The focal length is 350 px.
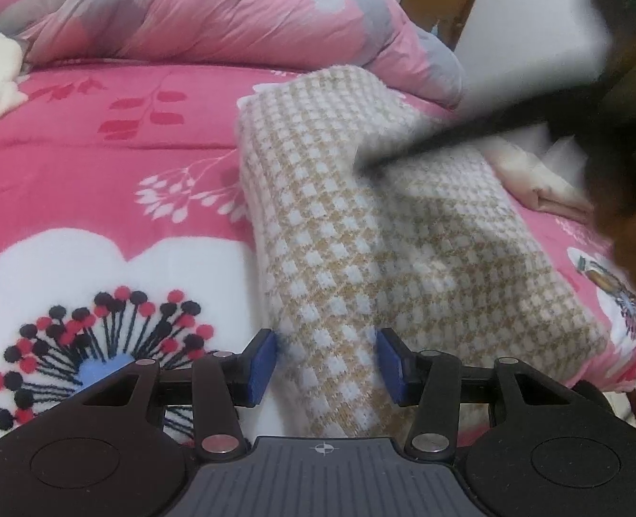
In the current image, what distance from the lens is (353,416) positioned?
0.425 ft

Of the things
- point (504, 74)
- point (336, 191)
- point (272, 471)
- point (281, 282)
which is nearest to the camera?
point (272, 471)

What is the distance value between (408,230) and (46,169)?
0.294 metres

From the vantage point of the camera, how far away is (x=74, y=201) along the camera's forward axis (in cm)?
21.7

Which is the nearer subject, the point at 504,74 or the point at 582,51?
the point at 582,51

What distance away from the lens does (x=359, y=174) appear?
0.195m

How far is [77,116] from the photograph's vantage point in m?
0.330

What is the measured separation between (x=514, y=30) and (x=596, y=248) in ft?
5.130

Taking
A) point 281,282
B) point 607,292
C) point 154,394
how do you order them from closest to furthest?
point 154,394 → point 281,282 → point 607,292

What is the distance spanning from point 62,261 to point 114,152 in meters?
0.155

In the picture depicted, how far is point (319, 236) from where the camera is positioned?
169mm

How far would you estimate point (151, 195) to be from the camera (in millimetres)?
250

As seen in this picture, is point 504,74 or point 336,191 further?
point 504,74

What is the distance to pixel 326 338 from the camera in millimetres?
147

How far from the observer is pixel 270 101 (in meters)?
0.249

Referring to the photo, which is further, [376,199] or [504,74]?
[504,74]

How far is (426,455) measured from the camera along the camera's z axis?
59mm

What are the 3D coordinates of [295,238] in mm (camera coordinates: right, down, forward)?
(-11, -9, 171)

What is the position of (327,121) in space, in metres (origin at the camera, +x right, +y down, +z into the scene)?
(0.006, -0.092, 0.227)

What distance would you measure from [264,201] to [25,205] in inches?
7.33

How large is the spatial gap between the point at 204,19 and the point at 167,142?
0.369 meters

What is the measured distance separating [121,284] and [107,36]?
1.854 feet

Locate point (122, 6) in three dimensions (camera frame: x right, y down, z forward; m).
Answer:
(-0.336, -0.427, 0.424)
